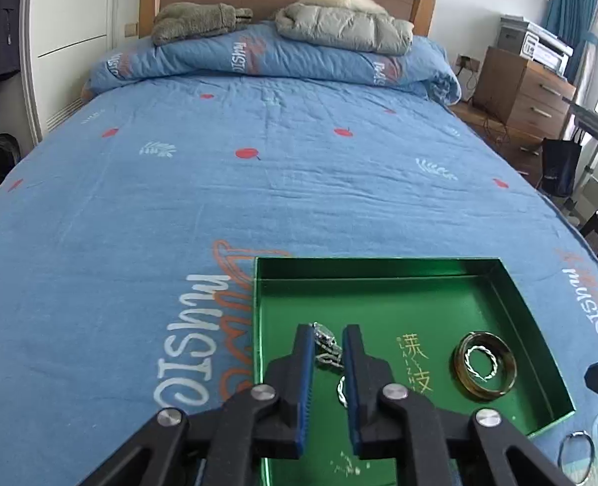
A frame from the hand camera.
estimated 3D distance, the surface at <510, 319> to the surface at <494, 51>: 184 centimetres
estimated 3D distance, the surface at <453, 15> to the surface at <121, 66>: 171 centimetres
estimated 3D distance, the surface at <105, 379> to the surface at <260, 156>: 43 centimetres
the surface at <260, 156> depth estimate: 53 centimetres
